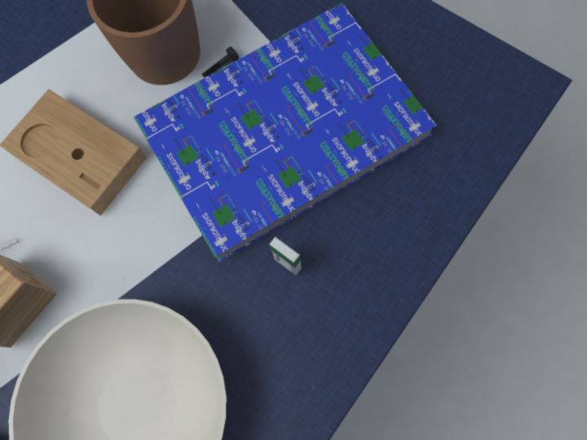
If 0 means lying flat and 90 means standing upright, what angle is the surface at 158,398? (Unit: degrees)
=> 0
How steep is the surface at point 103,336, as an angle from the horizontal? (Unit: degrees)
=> 47
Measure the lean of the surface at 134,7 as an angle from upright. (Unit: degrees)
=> 6
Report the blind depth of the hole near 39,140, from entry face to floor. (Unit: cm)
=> 0.4
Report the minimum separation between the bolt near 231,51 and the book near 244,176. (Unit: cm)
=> 0.7
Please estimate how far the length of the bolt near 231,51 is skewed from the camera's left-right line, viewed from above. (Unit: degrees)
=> 41
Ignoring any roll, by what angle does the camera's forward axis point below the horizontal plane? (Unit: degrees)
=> 73
